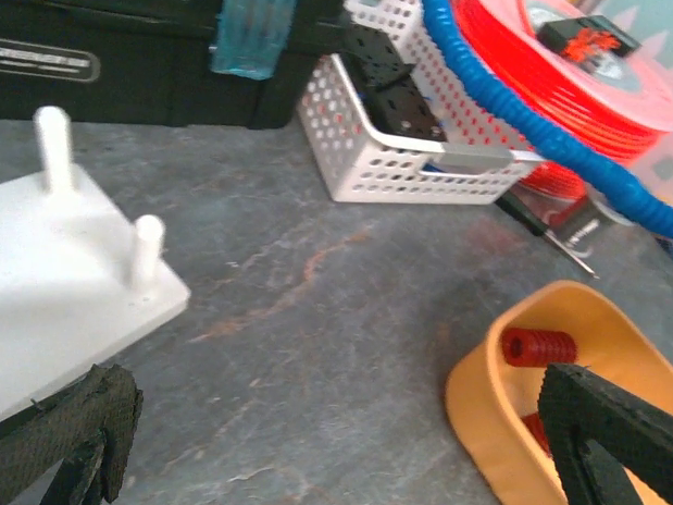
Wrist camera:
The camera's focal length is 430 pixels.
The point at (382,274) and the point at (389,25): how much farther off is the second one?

199 mm more distance.

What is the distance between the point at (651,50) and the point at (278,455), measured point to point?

That's roughly 700 mm.

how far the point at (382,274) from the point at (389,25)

365 mm or so.

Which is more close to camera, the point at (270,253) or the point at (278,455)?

The point at (278,455) is in front.

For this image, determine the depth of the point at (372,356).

288 mm, roughly.

